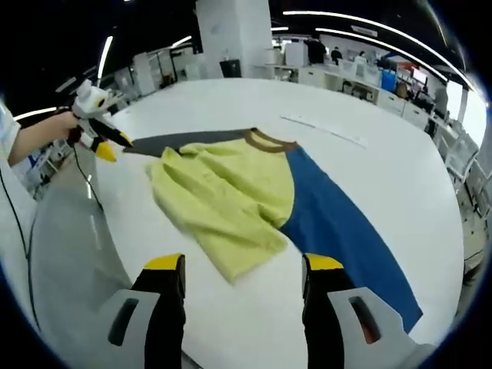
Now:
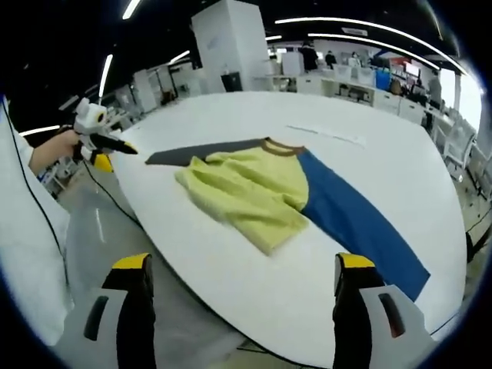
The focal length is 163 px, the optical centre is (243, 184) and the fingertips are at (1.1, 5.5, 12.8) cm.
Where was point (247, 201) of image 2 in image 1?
[213, 210]
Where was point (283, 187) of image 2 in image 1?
[262, 192]
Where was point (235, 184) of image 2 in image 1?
[202, 186]
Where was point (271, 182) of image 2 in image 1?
[248, 185]
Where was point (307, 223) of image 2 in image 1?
[285, 245]
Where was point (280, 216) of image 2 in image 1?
[251, 235]
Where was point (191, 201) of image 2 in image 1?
[155, 201]
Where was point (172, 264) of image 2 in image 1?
[128, 275]
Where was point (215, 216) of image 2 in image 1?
[177, 225]
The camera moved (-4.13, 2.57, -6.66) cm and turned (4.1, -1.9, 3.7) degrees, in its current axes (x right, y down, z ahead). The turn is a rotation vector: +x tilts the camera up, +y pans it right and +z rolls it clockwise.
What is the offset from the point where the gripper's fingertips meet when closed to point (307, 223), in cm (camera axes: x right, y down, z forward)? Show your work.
In image 1: (285, 245)
Lens distortion: small
With the camera's turn undone = (285, 245) rotated by (-4.1, 1.9, -3.7) degrees = (297, 256)
Disparity in y = 256 - 223 = 33 px
Pixels from centre = 256 - 184 = 72 px
Depth = (focal length × move down - pixels from centre × move ahead) / disparity = (163 × 2.57 - 72 × (-6.66)) / 33 = (418.91 - (-479.52)) / 33 = 898.43 / 33 = 27.2 cm
Right of the camera ≈ 11.5 cm
Down from the camera ≈ 7.0 cm
Offset = (right, down, depth) - fingertips = (11.5, 7.0, 27.2) - (1.1, 5.5, 12.8) = (10.4, 1.5, 14.4) cm
Would closing now pinch that exact spot? no
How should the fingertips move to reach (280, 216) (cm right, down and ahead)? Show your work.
In image 1: (251, 235)
Lens distortion: small
With the camera's turn undone = (251, 235) rotated by (-4.1, 1.9, -3.7) degrees = (260, 247)
Disparity in y = 247 - 216 = 31 px
Pixels from centre = 247 - 184 = 63 px
Depth = (focal length × move down - pixels from centre × move ahead) / disparity = (163 × 2.57 - 63 × (-6.66)) / 31 = (418.91 - (-419.58)) / 31 = 838.49 / 31 = 27.0 cm
Right of the camera ≈ 6.4 cm
Down from the camera ≈ 5.4 cm
Offset = (right, down, depth) - fingertips = (6.4, 5.4, 27.0) - (1.1, 5.5, 12.8) = (5.3, -0.1, 14.2) cm
Would closing now pinch that exact spot? no
